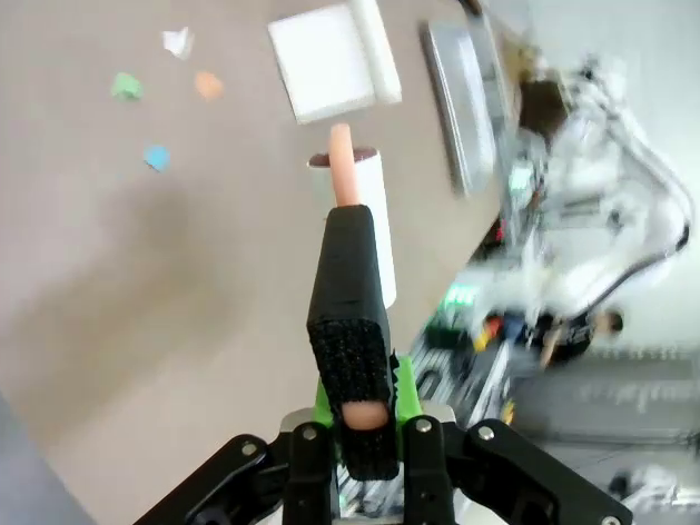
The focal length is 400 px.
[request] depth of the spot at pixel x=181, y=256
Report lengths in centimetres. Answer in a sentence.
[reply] The depth is 29.1 centimeters.
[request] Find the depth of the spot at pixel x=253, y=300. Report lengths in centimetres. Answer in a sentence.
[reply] It's about 35.1 centimeters away.
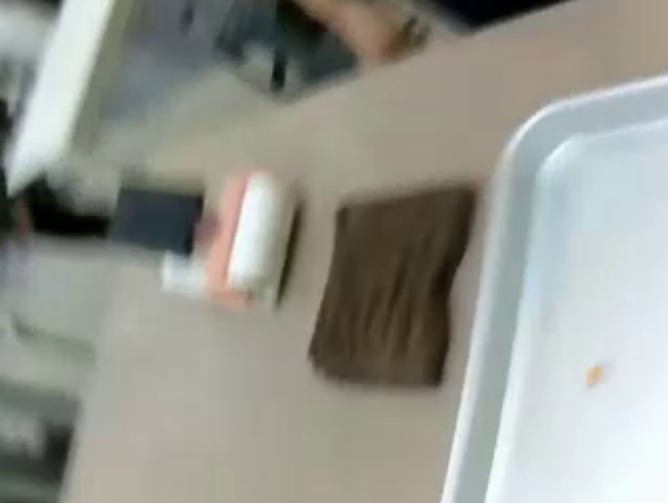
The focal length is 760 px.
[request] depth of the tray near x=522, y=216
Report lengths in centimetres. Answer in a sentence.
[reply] The depth is 51.0 centimeters.
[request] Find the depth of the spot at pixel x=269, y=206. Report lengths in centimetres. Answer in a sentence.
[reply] It's about 72.8 centimeters away.
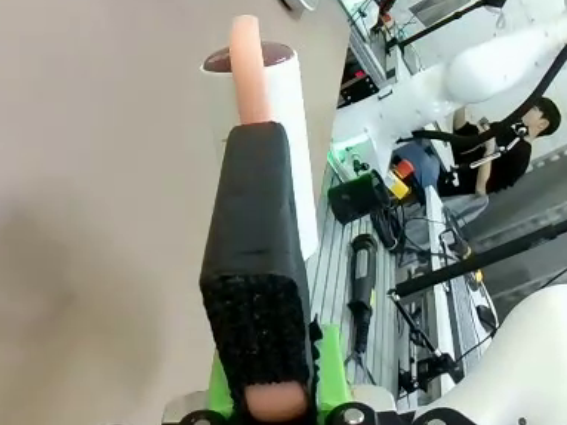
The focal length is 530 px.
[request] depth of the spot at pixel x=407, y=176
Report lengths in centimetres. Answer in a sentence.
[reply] The depth is 136.0 centimeters.
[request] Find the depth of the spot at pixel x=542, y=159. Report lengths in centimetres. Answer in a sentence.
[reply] It's about 443.7 centimeters away.
